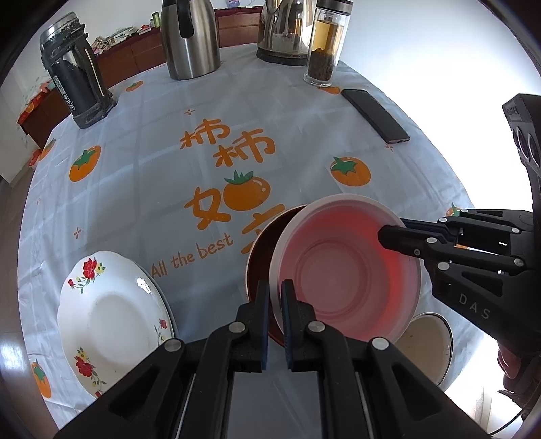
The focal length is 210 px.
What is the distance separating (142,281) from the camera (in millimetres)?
163

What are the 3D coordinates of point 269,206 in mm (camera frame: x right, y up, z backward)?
(-4, 31, -242)

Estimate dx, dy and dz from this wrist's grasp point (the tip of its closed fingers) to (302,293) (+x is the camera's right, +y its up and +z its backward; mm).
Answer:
(25, -16, -36)

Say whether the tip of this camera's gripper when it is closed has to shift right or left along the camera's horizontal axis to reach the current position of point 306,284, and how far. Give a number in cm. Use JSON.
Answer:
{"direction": "right", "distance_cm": 2.8}

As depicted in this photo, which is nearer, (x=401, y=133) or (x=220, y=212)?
(x=220, y=212)

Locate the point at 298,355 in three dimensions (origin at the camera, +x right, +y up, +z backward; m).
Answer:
(0.010, -0.045, -0.066)

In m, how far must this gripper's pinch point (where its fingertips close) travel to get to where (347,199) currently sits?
0.079

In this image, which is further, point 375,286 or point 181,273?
point 181,273

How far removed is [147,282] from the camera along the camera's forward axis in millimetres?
161

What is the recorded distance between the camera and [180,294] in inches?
7.88

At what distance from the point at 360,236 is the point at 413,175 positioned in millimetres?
224

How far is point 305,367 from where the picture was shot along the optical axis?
65 millimetres

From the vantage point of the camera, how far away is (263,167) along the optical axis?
0.860ft

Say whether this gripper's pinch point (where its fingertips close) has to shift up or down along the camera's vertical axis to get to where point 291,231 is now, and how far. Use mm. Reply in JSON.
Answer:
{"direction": "up", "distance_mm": 35}

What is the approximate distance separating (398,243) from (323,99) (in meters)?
0.337

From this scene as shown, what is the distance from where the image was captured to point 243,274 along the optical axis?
21.2 centimetres

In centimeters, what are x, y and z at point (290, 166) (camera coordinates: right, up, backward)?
(2.4, 8.7, -26.5)

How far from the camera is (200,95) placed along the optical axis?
0.326 meters

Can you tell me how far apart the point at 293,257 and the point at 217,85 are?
0.391 meters

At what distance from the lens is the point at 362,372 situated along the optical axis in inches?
2.47

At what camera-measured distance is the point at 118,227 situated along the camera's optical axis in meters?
0.223

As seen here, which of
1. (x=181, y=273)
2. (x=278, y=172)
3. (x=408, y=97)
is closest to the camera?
(x=181, y=273)

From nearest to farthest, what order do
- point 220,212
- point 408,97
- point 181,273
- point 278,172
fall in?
point 181,273, point 220,212, point 278,172, point 408,97

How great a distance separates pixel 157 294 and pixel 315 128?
0.313 m

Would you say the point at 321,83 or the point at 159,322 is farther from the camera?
the point at 321,83

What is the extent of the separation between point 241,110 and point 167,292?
0.982ft

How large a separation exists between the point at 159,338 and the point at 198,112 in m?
0.344
